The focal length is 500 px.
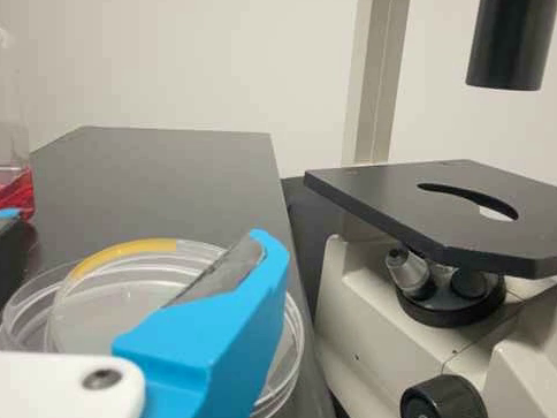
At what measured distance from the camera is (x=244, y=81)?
1.101 m

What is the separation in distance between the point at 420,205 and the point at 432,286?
0.196ft

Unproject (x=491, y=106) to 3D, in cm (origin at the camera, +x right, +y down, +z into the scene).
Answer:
(48.1, -23.1, 112.2)

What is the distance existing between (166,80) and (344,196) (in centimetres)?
84.1

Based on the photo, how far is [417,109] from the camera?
3.699 ft

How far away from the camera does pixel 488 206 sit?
0.365 metres

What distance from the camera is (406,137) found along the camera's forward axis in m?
1.149

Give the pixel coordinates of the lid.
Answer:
(150, 293)

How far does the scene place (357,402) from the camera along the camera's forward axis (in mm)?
397

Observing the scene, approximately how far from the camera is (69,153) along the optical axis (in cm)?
52.3

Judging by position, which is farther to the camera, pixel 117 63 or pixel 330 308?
pixel 117 63

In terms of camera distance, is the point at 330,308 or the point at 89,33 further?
the point at 89,33

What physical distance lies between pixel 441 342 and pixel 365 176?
133 mm

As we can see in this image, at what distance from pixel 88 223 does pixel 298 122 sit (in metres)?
0.844

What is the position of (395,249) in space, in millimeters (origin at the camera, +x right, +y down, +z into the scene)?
(79, 27, 338)

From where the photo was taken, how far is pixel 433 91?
1.113 m

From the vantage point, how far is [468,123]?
3.729ft
